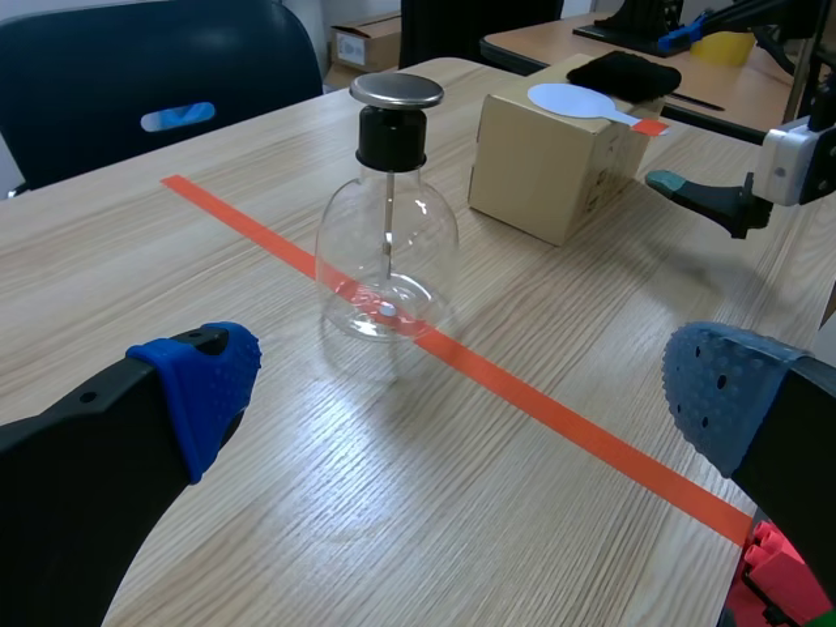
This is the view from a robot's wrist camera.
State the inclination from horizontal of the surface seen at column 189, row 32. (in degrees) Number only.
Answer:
54
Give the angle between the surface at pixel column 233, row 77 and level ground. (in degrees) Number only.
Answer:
86
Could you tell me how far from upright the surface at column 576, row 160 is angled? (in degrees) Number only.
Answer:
4
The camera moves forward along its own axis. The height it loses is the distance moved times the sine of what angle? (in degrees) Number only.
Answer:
42
